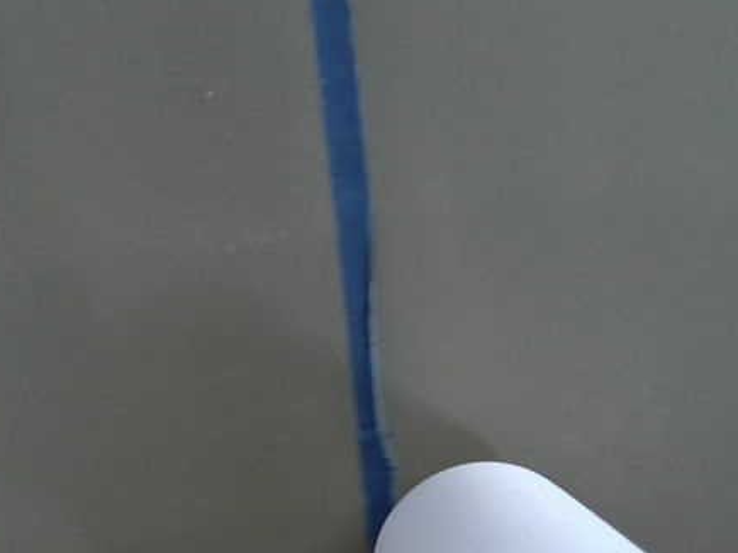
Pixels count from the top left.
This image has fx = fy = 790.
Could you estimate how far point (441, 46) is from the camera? ~204 mm
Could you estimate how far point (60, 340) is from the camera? ~191 mm
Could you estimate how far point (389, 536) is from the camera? ~198 mm
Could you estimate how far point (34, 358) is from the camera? ~190 mm
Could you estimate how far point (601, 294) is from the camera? ~221 mm
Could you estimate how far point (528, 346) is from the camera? ~218 mm
